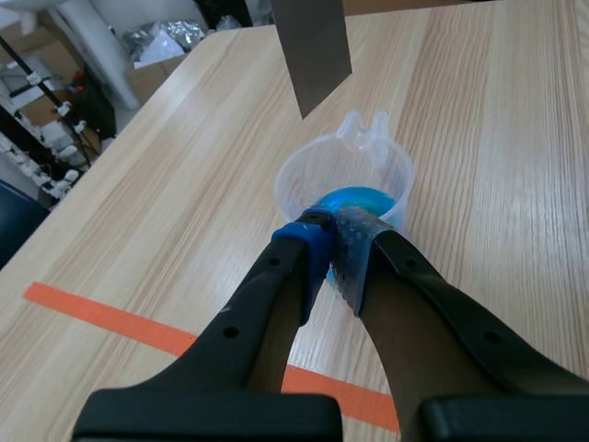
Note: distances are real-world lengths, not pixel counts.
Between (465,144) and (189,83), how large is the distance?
43.2cm

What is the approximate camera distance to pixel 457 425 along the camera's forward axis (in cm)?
4.2

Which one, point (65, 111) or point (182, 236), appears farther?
point (65, 111)

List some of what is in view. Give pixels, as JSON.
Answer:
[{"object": "plate", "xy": [313, 47]}, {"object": "beaker", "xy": [354, 180]}]

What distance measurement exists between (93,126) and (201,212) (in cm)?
191.8

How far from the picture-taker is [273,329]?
2.92 inches

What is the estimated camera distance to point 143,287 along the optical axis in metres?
0.343

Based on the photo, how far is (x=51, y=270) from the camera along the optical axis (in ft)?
1.282

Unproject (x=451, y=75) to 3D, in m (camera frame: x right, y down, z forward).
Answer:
(0.177, -0.175, 0.414)

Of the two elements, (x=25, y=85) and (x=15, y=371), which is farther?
(x=25, y=85)

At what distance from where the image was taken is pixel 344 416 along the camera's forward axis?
0.231 meters

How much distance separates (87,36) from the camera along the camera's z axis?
1.974 metres

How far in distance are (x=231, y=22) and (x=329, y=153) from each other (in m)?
2.296

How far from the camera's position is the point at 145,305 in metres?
0.330

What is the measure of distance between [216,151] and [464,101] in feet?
0.937

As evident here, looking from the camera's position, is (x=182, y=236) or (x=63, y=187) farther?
(x=63, y=187)

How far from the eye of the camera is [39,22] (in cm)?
194.2

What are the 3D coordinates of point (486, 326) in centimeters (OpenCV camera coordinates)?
(3.5, 1.8, 6.7)
